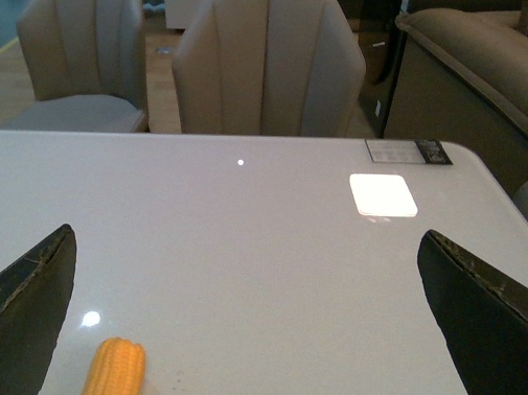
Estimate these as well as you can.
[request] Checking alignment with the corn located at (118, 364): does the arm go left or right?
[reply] left
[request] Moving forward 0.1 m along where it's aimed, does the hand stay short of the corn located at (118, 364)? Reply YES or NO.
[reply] YES.
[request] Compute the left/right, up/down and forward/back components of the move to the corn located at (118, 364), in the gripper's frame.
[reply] 0.094 m left, 0.288 m down, 0.152 m forward.
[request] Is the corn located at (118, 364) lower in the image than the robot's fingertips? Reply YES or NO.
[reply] YES.
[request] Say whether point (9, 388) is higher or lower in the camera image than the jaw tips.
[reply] Lower.
